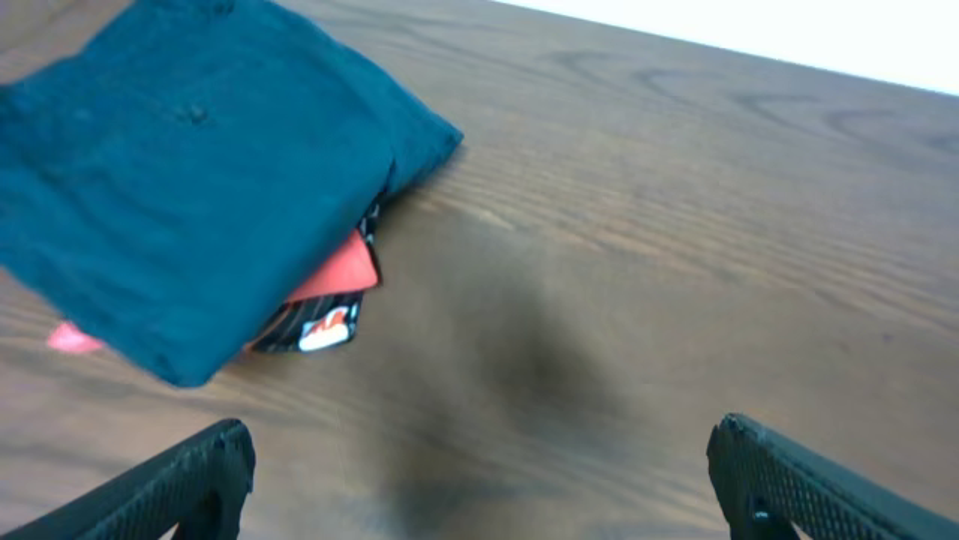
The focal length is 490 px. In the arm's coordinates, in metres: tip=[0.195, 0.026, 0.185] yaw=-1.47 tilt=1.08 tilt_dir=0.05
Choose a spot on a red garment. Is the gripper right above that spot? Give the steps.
Red garment: pixel (337, 273)
Spot straight below the gripper: below the image
Offset right in the image ≈ -0.076 m
Offset up in the image ≈ 0.153 m
Image right, in the arm's axes = (cos(yaw), sin(yaw)) = (cos(-1.47), sin(-1.47)) = (0.101, -0.995)
Image up, in the arm's axes = (-sin(yaw), cos(yaw)) = (0.995, 0.101)
Move = offset right × image right + offset up × image up = -0.076 × (0.101, -0.995) + 0.153 × (0.995, 0.101) = (0.145, 0.091) m
Goal = tip + move = (0.195, 0.026) + (0.145, 0.091) = (0.340, 0.117) m
Distance to move = √(0.145² + 0.091²) = 0.171 m
Lined up (within 0.02 m)? 0.171 ≥ 0.02, so no
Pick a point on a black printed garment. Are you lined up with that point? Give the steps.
Black printed garment: pixel (306, 324)
Spot straight below the gripper: below the image
Offset right in the image ≈ -0.095 m
Offset up in the image ≈ 0.127 m
Image right, in the arm's axes = (cos(yaw), sin(yaw)) = (cos(-1.47), sin(-1.47)) = (0.101, -0.995)
Image up, in the arm's axes = (-sin(yaw), cos(yaw)) = (0.995, 0.101)
Move = offset right × image right + offset up × image up = -0.095 × (0.101, -0.995) + 0.127 × (0.995, 0.101) = (0.117, 0.107) m
Goal = tip + move = (0.195, 0.026) + (0.117, 0.107) = (0.312, 0.133) m
Distance to move = √(0.117² + 0.107²) = 0.159 m
Lined up (within 0.02 m)? 0.159 ≥ 0.02, so no
